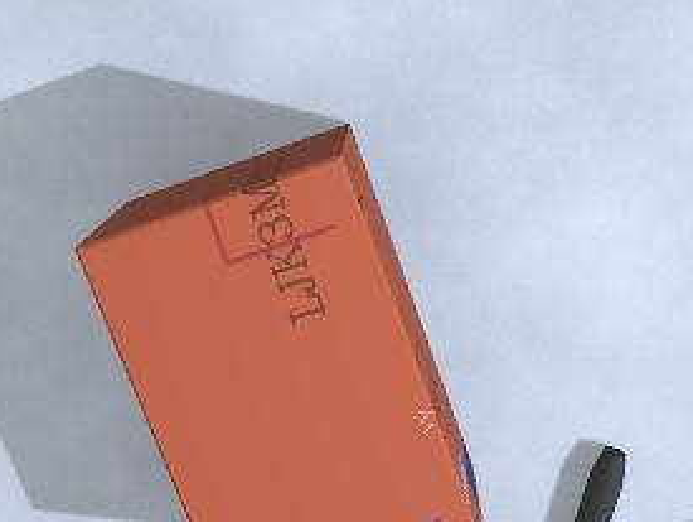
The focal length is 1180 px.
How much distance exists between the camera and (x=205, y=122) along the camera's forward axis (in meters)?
0.285

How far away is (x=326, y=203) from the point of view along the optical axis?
235 mm

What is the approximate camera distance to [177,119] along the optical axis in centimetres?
28.5

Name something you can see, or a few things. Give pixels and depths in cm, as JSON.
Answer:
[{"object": "box", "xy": [291, 384], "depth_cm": 24.5}]

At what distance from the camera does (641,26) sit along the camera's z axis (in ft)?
0.905

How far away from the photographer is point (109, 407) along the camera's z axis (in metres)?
0.303

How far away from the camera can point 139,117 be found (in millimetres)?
285
